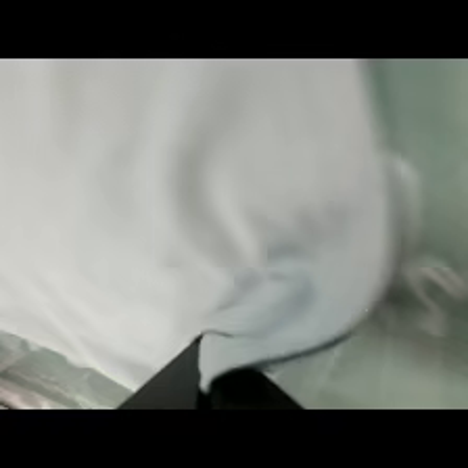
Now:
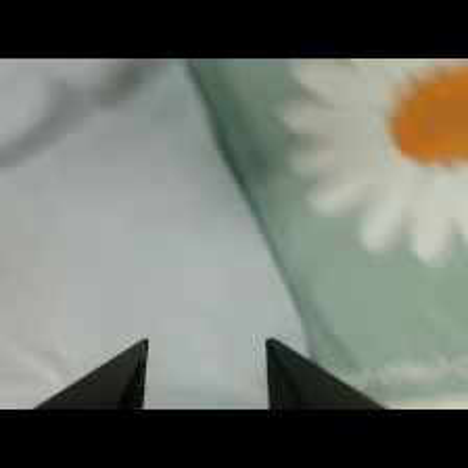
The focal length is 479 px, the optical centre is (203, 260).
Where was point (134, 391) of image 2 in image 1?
on the gripper
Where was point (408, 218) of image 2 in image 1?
out of view
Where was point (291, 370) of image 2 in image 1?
on the gripper
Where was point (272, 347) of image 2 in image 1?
on the gripper
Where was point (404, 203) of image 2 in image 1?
out of view
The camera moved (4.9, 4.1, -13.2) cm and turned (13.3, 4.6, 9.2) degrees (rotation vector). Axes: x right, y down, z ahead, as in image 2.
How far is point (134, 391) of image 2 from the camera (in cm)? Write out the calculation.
Match in image 1: it moves with the camera, so can't triangulate
Depth ≈ 16.8 cm
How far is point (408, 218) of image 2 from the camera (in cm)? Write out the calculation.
Match in image 1: out of view, so can't triangulate
Depth ≈ 19.9 cm
